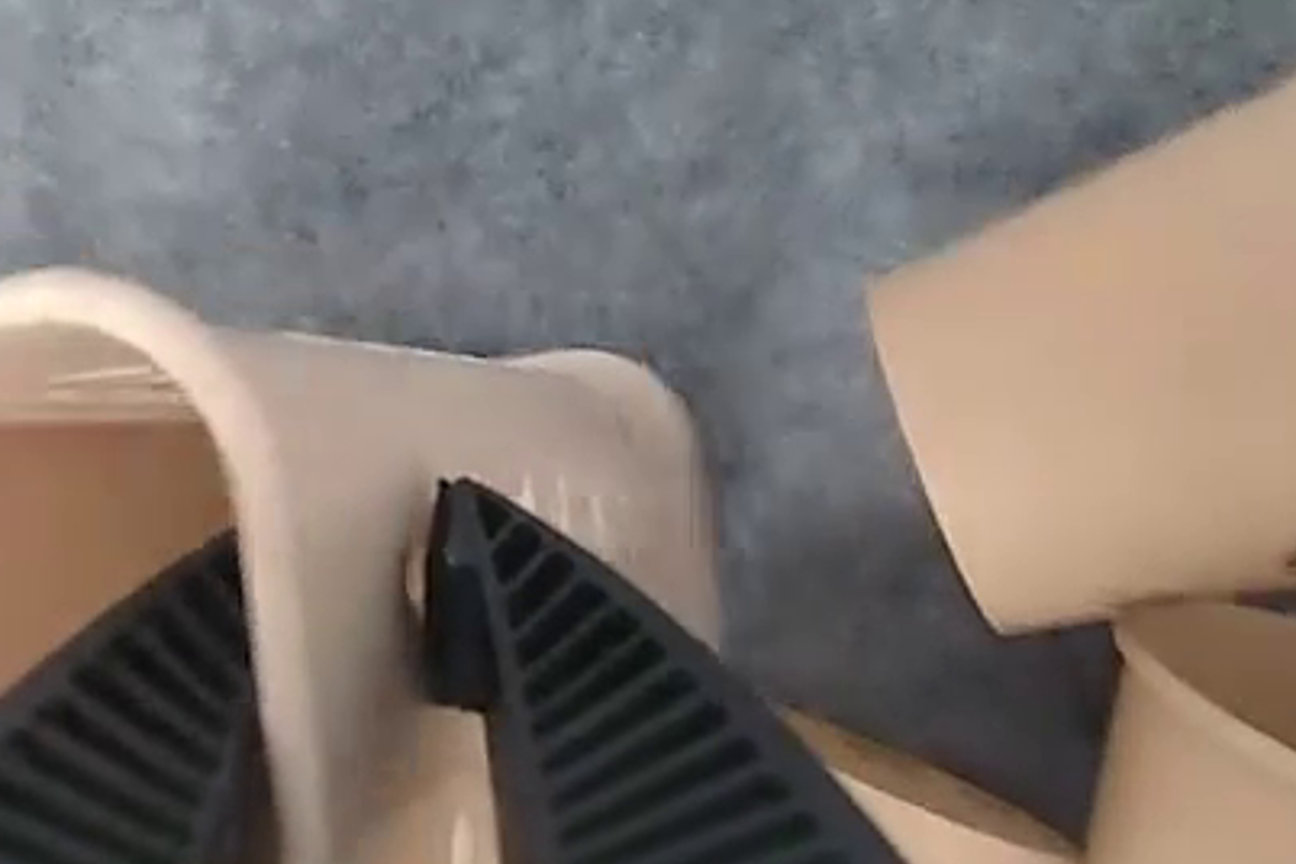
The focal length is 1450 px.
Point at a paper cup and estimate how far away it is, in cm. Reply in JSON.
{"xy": [1204, 372], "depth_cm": 17.1}
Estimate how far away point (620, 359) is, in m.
0.250
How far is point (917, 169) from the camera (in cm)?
23.8
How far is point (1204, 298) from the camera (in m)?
0.172
